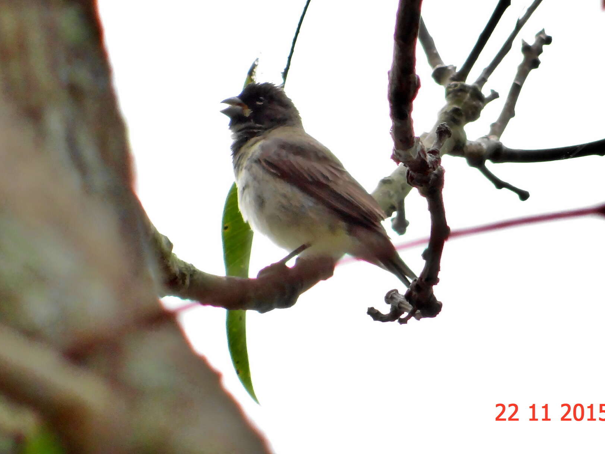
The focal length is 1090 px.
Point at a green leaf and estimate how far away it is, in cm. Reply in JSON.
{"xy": [238, 269], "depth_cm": 39.8}
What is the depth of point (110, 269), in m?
0.19
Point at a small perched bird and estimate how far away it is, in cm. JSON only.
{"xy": [301, 186], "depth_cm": 46.1}
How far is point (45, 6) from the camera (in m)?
0.20
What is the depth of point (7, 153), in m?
0.19
